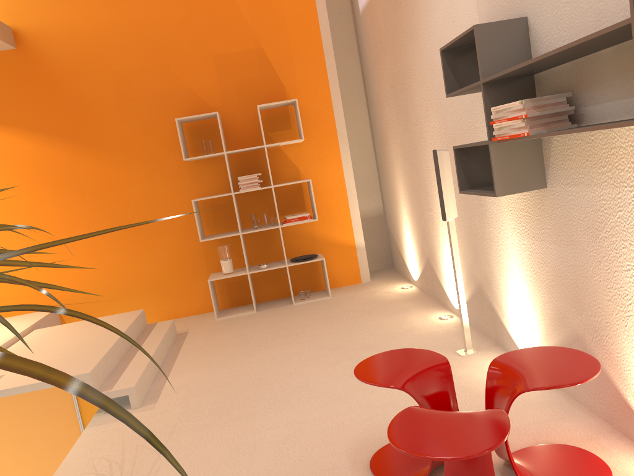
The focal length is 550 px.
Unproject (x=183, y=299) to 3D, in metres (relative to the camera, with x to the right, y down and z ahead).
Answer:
(-1.41, 0.65, 5.82)

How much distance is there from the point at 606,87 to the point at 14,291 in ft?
18.4

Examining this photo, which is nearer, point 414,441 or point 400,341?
point 414,441

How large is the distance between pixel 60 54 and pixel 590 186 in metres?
5.08

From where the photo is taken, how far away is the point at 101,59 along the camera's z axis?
17.9 feet

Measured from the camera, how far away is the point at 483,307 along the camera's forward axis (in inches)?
147

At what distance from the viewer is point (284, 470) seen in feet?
8.31

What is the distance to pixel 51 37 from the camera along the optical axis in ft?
17.7

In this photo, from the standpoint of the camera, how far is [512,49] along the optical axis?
2508 millimetres

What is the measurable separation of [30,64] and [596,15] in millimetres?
5188

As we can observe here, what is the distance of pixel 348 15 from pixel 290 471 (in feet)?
16.7

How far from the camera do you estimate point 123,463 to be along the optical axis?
9.38 ft

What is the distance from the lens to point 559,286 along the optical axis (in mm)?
2657

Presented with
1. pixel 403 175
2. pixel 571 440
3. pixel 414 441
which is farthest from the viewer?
pixel 403 175

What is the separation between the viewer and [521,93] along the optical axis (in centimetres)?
254

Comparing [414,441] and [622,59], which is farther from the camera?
[622,59]

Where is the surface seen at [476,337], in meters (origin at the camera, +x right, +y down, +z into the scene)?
(1.10, 0.68, 3.78)

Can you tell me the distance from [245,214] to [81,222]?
1667 millimetres

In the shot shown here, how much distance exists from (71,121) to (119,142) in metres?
0.50

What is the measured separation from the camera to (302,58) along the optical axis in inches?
223

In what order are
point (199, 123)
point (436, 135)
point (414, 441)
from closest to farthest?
point (414, 441)
point (436, 135)
point (199, 123)

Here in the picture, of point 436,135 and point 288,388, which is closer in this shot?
point 288,388

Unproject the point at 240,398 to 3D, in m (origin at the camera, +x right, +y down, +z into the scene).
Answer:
(-0.48, 1.00, 3.43)
